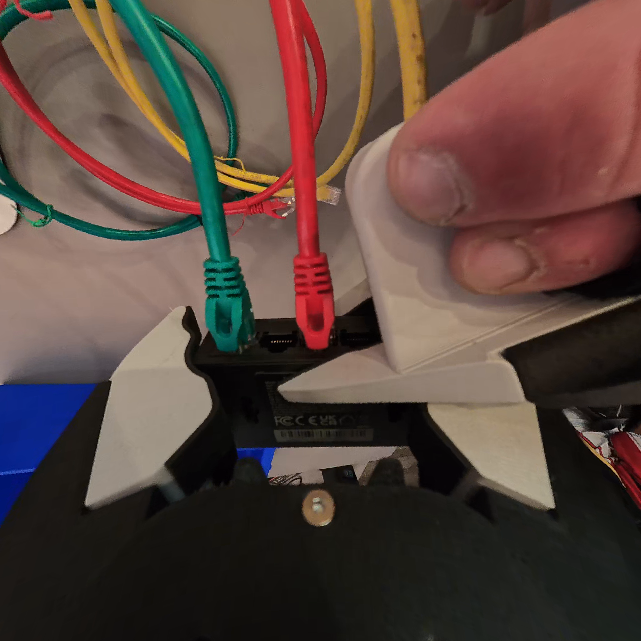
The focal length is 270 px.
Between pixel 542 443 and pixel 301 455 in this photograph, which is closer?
pixel 542 443

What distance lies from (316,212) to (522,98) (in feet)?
0.164

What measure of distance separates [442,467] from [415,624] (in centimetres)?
3.2

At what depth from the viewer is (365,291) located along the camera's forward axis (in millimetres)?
105

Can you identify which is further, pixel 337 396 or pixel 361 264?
pixel 361 264

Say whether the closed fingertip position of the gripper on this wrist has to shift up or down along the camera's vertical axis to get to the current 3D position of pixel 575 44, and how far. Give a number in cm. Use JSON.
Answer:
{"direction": "up", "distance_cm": 1.7}

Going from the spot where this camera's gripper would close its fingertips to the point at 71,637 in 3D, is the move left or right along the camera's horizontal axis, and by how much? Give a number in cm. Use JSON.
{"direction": "left", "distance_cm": 3.4}

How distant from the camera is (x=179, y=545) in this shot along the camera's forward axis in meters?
0.044

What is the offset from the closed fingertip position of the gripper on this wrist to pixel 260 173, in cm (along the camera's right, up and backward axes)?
(-5.0, 11.1, -8.0)

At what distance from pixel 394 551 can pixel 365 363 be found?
39mm

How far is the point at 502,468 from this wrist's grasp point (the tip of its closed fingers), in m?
0.102

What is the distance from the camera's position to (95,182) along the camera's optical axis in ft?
0.651

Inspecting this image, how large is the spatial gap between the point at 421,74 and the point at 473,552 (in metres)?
0.104

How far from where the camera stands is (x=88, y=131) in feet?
0.600

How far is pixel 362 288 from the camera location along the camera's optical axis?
107mm

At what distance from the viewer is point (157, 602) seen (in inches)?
1.53

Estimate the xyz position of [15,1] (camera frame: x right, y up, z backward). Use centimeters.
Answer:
(-15.5, 16.2, -13.7)

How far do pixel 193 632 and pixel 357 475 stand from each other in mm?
775

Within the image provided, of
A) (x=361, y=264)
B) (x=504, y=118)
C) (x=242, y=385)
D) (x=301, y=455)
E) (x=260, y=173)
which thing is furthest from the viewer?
(x=301, y=455)

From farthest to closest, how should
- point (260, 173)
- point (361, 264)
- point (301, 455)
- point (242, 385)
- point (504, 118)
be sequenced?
point (301, 455) → point (361, 264) → point (260, 173) → point (242, 385) → point (504, 118)

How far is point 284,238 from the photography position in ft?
0.850

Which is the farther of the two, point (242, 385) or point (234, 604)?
point (242, 385)

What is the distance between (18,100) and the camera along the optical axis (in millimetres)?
132

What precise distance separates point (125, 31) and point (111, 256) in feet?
0.492

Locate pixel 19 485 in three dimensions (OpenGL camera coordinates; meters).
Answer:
(-0.342, -0.187, -0.306)

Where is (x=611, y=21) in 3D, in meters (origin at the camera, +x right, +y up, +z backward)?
(0.028, 0.028, -0.026)

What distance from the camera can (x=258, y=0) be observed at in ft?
0.557
